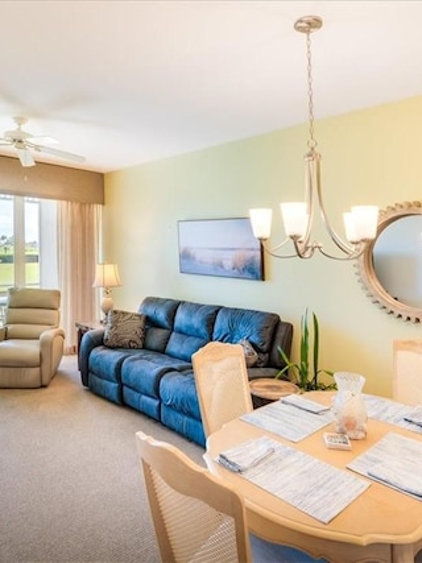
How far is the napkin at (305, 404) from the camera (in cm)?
210.5
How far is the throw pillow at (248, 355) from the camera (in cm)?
342.8
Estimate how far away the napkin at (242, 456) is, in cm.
157.7
